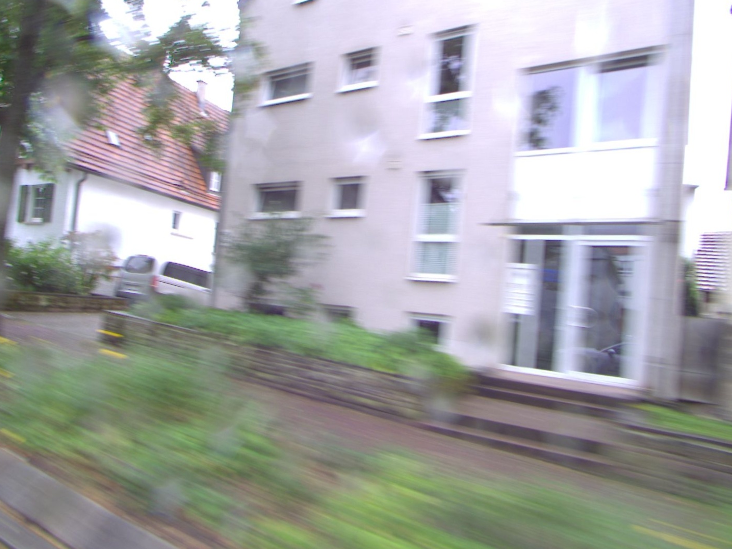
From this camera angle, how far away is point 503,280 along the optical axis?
30.3ft

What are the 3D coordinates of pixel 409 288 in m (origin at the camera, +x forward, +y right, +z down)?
(10.14, 0.85, 0.27)

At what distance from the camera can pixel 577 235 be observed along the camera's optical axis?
344 inches

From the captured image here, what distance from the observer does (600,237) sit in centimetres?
857

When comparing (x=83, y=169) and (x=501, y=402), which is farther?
(x=83, y=169)

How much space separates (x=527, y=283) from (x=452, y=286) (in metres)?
1.35

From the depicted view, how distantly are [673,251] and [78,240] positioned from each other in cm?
1458

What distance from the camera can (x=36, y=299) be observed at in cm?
1255

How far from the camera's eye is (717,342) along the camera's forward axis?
25.4 ft

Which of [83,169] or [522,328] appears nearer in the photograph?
[522,328]

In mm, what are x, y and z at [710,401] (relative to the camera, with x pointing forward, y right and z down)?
(7690, 5051, 1801)

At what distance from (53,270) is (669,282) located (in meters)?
14.1

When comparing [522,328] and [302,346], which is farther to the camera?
[522,328]

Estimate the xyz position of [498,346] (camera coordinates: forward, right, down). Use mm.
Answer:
(9138, 2340, 1225)

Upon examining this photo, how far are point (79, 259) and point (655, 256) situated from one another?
1477 cm

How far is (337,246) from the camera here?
11.1 meters

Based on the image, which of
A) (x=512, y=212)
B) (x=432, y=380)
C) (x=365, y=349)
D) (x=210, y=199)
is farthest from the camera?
(x=210, y=199)

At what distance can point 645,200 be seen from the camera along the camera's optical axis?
27.4 feet

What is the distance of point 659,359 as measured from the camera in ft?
25.4

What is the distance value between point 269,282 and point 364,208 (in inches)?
102

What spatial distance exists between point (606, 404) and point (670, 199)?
3.20 m

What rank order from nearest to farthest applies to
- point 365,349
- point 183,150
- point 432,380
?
1. point 432,380
2. point 365,349
3. point 183,150

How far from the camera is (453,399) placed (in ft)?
23.8
